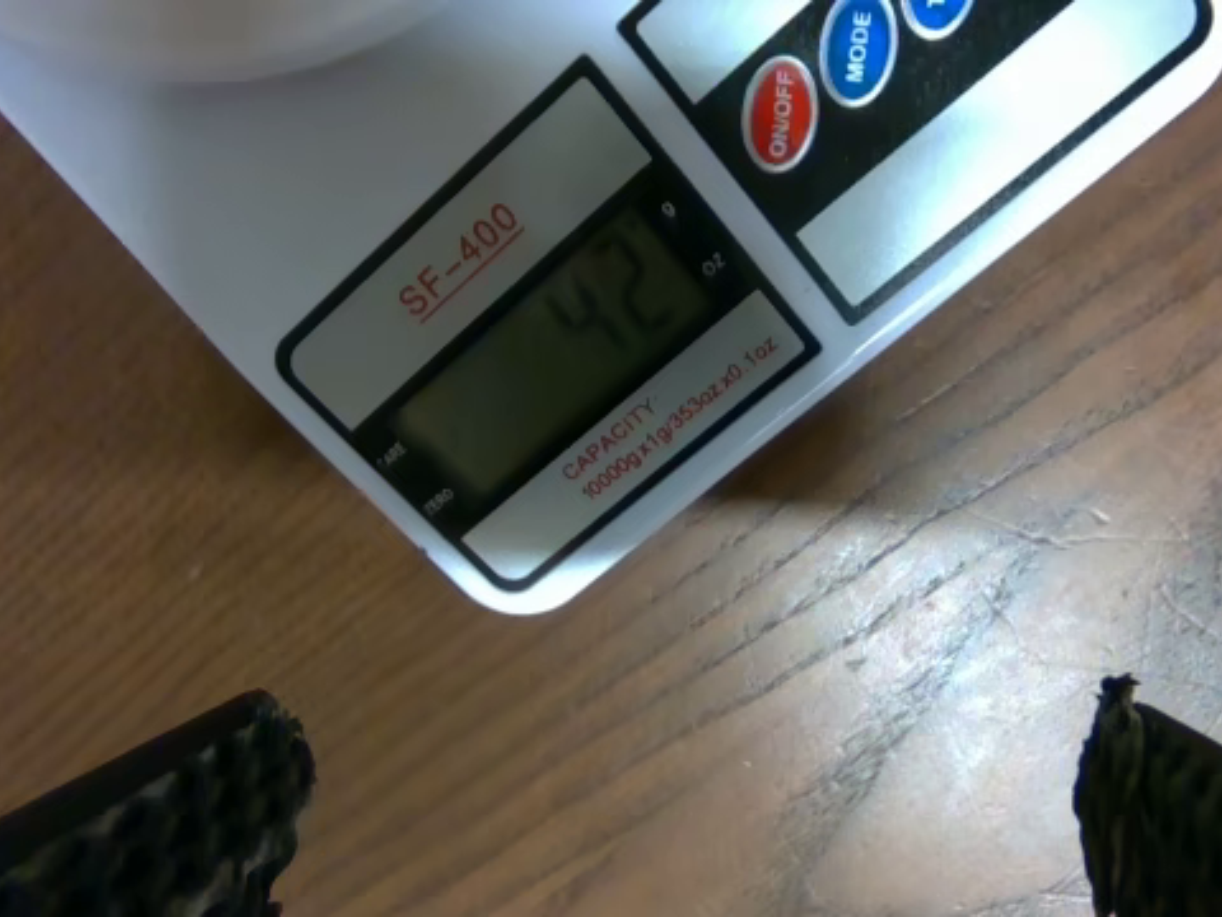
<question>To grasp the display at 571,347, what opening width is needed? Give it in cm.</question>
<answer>roughly 2.0 cm</answer>
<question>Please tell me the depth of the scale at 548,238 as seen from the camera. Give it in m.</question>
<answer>roughly 0.124 m</answer>
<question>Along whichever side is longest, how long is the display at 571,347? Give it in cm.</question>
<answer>roughly 5.1 cm</answer>
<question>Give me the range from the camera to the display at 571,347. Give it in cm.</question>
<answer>roughly 12.9 cm</answer>
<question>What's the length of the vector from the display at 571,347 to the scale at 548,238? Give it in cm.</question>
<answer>roughly 1.7 cm</answer>
